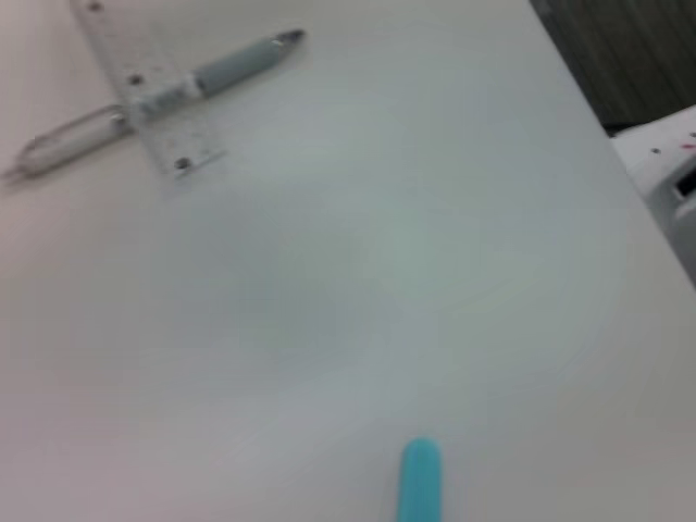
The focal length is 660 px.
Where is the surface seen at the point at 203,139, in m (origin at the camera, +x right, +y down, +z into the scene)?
(-0.059, -0.054, 0.287)

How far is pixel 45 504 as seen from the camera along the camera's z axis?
0.843 ft

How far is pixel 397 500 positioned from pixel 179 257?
134 millimetres

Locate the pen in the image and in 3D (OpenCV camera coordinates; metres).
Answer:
(234, 65), at (-0.048, -0.089, 0.301)

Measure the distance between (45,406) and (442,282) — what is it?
169mm

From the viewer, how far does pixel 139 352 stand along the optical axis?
0.273m

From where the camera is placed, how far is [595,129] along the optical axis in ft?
0.990

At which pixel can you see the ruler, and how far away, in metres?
[151, 94], 0.295 metres

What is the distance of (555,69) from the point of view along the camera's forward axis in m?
0.310

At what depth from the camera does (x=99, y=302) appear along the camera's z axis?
11.00 inches

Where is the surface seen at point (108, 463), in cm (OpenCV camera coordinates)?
(-9.1, 7.8, 26.1)

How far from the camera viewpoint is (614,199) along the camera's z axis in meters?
0.292

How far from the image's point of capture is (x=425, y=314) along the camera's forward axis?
0.278m

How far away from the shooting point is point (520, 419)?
266 millimetres

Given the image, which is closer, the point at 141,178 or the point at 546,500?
the point at 546,500

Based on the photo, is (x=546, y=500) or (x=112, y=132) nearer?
(x=546, y=500)

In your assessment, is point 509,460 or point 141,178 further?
point 141,178

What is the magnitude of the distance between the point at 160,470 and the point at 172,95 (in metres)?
0.160

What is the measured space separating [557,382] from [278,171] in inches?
5.84
